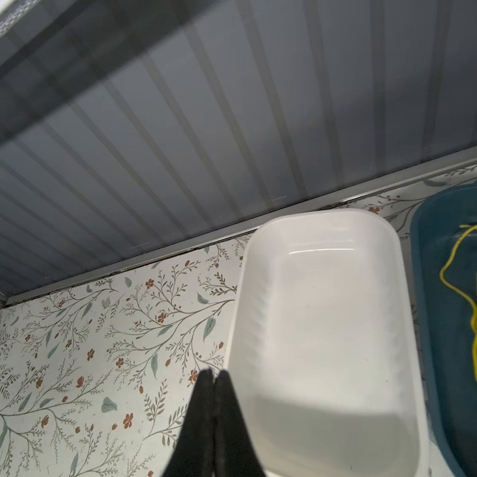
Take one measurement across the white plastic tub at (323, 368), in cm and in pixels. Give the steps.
True size: about 16.6 cm
Edge pixels: (226, 363), (414, 337)
Size in the image = sqrt((414 - 226)^2 + (363 - 337)^2) = 190 px
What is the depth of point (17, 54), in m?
0.29
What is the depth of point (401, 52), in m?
0.28
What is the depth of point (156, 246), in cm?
55.4
